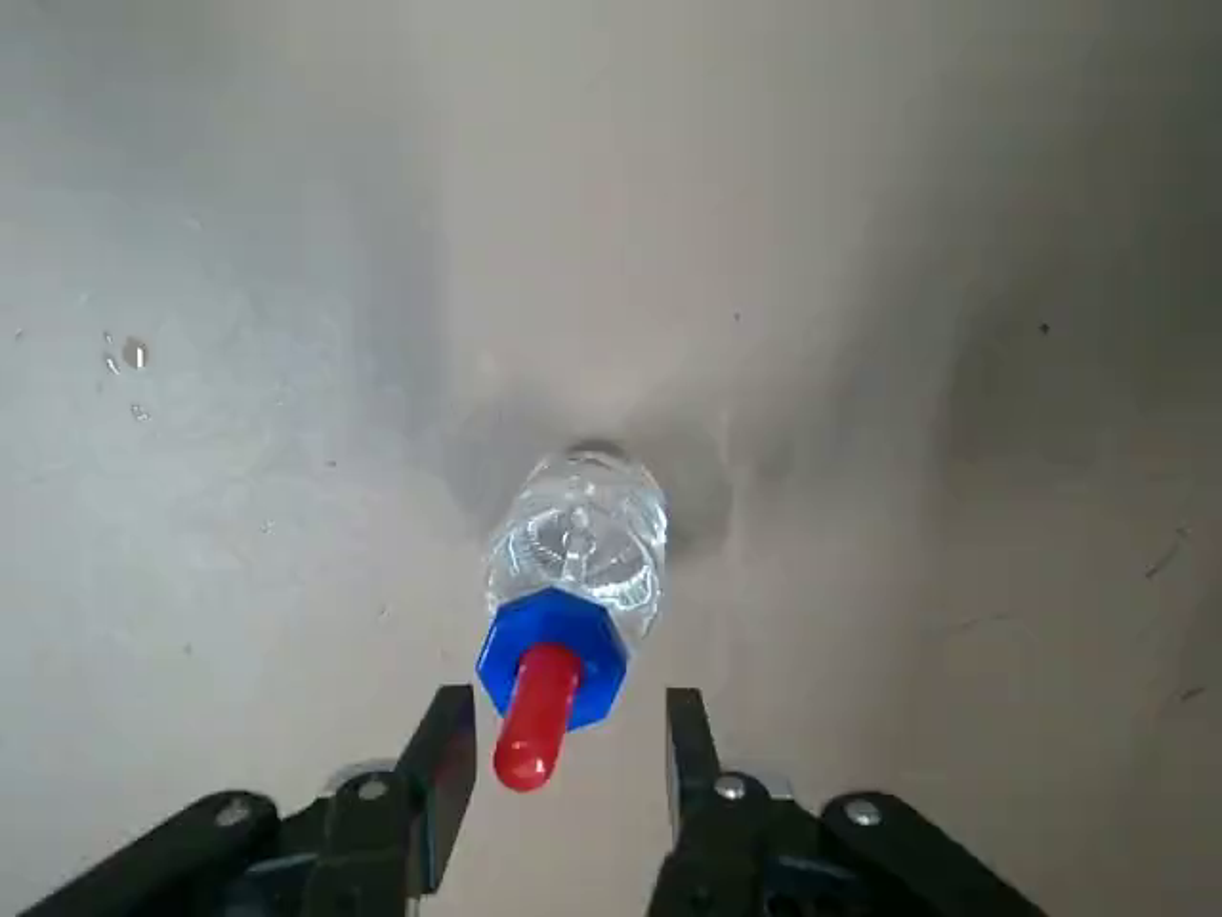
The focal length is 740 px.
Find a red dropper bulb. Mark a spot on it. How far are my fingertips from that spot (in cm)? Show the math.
Where the fingertips would meet: at (573, 721), depth ≈ 15.6 cm
Red dropper bulb: at (548, 669), depth ≈ 16.8 cm
Ahead = object depth − fingertip depth = 16.8 − 15.6 = 1.2 cm
Right of the fingertips ≈ -0.6 cm
Down from the fingertips ≈ -0.7 cm
Total distance = √(ahead² + right² + down²) = √(1.2² + (-0.6)² + (-0.7)²) = 1.5 cm
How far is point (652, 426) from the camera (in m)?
0.266
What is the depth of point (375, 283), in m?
0.259
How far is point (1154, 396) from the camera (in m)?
0.250
